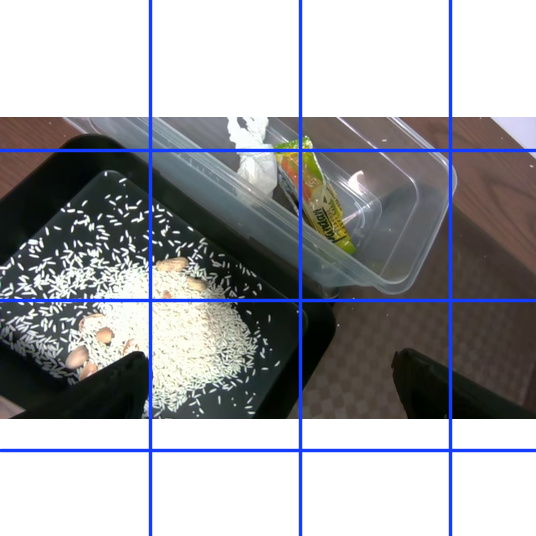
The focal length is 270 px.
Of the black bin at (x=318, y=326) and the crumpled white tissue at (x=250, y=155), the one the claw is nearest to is the black bin.
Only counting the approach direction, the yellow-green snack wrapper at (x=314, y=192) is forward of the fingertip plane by 0.213 metres.
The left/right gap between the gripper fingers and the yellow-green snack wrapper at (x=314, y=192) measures 0.046 metres to the right.
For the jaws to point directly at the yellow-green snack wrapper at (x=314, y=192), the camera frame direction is up.
